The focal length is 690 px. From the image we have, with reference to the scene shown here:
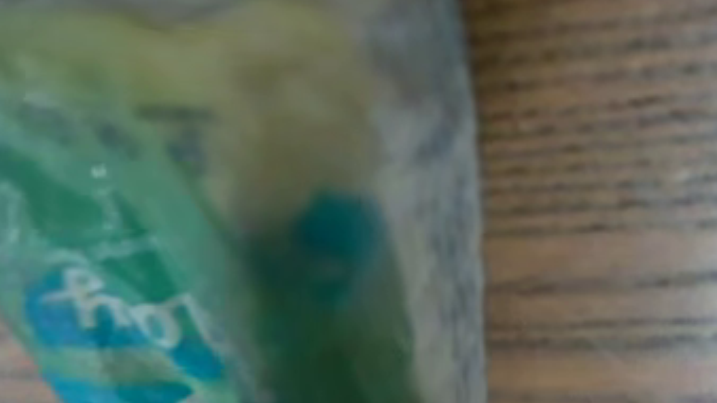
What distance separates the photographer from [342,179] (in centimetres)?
5.8

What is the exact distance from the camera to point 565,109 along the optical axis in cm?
7.2

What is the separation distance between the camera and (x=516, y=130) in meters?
0.075

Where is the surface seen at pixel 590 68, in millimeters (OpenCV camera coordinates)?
(23, -13, 69)

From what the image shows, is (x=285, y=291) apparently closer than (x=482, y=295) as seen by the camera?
Yes

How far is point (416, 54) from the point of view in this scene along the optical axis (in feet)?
0.202

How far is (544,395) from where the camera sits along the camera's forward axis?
95 mm

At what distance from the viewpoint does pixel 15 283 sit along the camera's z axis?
77 millimetres

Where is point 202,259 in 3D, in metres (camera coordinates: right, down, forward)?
(-0.014, 0.005, 0.061)

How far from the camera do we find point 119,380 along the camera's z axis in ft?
0.271

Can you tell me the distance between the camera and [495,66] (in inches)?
2.81

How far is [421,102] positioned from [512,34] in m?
0.014

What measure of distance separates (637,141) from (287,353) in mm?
42

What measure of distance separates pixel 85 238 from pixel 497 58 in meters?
0.045

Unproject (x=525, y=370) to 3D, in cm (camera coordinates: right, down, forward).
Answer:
(2.2, 2.3, 9.3)

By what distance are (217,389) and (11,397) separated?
7.2 centimetres

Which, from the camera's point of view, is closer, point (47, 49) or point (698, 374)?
point (47, 49)

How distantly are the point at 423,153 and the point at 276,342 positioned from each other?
0.88 inches

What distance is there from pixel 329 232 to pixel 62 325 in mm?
39

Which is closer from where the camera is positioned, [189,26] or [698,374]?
[189,26]

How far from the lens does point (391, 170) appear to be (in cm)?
6.1
